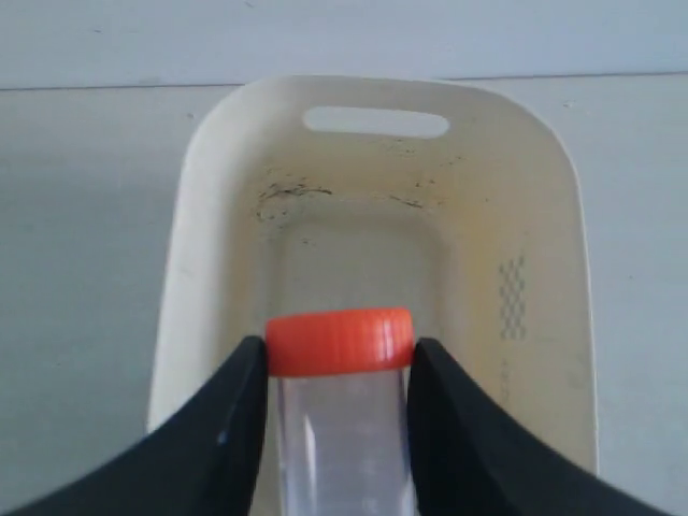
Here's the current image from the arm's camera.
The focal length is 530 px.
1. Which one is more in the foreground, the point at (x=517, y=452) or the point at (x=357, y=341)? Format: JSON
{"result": "point at (x=517, y=452)"}
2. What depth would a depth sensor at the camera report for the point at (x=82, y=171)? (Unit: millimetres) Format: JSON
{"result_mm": 383}
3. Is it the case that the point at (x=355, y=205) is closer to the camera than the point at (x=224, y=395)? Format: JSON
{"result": false}
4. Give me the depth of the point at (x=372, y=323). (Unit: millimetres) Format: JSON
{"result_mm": 120}
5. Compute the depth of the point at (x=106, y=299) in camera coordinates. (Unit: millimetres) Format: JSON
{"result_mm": 363}
